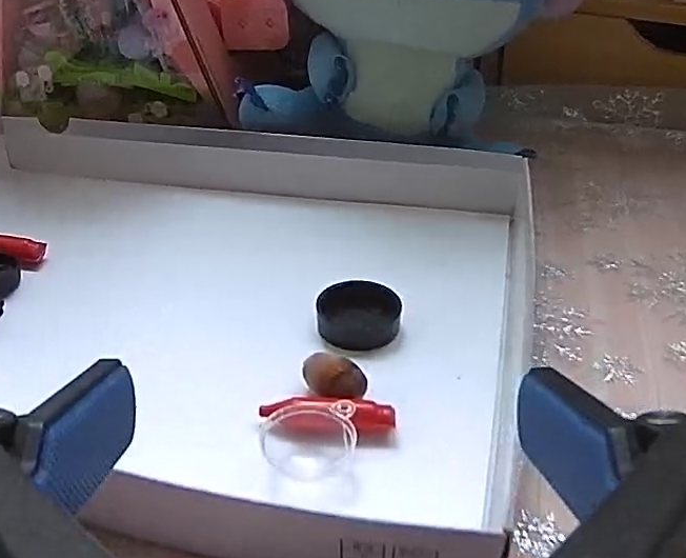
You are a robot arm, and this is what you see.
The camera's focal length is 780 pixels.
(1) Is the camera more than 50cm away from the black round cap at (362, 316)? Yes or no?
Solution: No
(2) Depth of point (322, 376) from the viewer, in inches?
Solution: Maybe 10.9in.
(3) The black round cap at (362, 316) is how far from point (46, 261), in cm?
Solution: roughly 15.9cm
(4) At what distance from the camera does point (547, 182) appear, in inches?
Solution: Approximately 16.6in.
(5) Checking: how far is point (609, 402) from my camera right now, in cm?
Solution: 28.0cm or so.
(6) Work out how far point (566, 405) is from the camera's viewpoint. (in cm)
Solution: I'd say 11.5cm.
